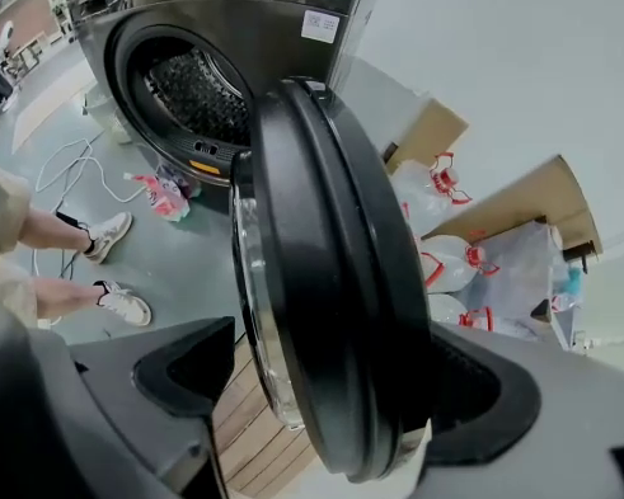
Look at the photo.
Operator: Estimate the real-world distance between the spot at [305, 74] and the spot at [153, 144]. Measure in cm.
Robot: The direct distance between the spot at [305, 74] and the spot at [153, 144] works out to 52.4 centimeters.
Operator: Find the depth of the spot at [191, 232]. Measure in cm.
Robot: From the viewpoint of this photo, the spot at [191, 232] is 72.7 centimeters away.
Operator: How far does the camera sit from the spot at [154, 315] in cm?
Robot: The spot at [154, 315] has a depth from the camera of 61.3 centimeters.
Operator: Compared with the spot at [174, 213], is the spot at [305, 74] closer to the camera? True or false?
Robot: True.
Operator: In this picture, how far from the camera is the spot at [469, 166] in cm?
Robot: The photo places the spot at [469, 166] at a depth of 69.0 centimeters.
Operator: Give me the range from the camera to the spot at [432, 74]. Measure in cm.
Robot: From the look of it, the spot at [432, 74] is 48.9 centimeters from the camera.
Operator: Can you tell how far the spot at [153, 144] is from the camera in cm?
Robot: The distance from the camera to the spot at [153, 144] is 42.6 centimeters.
